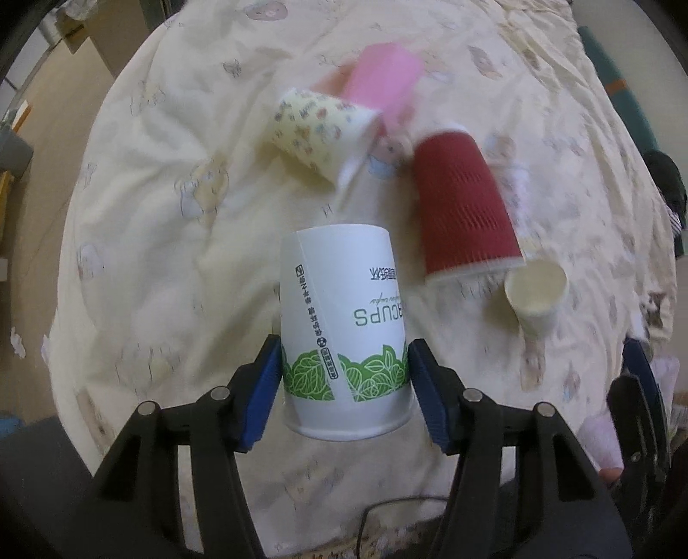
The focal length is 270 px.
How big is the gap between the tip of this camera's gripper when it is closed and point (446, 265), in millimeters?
96

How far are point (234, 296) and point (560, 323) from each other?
15.84 inches

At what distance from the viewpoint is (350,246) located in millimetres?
103

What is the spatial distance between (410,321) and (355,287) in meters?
0.14

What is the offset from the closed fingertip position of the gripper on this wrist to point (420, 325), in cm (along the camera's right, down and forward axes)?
(6.7, 1.0, 9.9)

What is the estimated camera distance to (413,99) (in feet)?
0.77

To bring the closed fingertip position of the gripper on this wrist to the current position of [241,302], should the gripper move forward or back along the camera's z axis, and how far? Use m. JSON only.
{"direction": "forward", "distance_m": 0.057}

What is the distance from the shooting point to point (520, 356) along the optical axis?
26.1cm

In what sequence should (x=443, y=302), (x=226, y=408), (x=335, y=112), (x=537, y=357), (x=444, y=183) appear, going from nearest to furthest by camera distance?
(x=226, y=408), (x=335, y=112), (x=444, y=183), (x=443, y=302), (x=537, y=357)

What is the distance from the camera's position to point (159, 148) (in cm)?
15.2

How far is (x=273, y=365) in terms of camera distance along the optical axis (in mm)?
96

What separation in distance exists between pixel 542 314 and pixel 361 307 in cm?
20.8

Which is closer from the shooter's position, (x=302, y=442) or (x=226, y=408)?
(x=226, y=408)

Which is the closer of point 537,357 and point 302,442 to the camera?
point 302,442

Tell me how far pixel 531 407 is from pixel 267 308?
0.34 metres

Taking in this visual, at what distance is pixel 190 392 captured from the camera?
6.51 inches

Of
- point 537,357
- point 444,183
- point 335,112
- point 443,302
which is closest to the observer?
point 335,112

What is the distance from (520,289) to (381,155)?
193 millimetres

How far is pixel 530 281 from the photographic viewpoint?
226 mm

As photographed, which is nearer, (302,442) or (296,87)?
(302,442)

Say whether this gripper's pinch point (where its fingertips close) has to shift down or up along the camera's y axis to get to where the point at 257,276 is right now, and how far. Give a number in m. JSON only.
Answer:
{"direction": "up", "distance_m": 0.034}

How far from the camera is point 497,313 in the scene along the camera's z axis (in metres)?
0.25

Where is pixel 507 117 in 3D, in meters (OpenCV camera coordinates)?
(0.226, -0.223, 0.271)

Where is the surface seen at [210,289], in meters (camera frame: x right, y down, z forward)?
(-0.102, 0.010, 0.183)

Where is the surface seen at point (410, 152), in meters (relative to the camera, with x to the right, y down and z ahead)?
(0.062, -0.118, 0.231)

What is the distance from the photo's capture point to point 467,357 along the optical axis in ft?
0.78

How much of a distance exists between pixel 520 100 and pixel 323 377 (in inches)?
18.31
